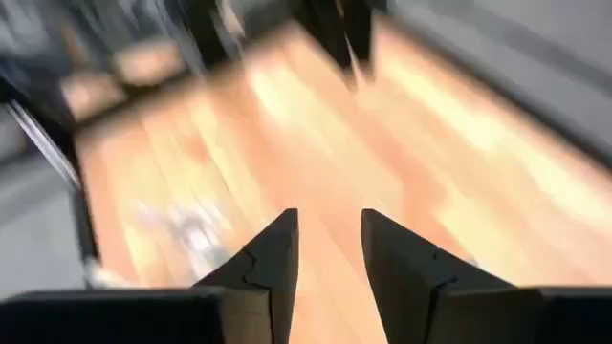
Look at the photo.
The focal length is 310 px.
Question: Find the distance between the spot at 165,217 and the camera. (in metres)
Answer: 0.533

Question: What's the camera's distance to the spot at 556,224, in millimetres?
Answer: 422

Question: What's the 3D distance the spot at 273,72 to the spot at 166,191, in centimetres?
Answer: 34.3

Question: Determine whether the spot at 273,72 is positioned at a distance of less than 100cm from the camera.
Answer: yep

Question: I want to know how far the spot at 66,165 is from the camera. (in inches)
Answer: 23.5

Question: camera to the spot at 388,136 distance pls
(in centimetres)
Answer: 54.9

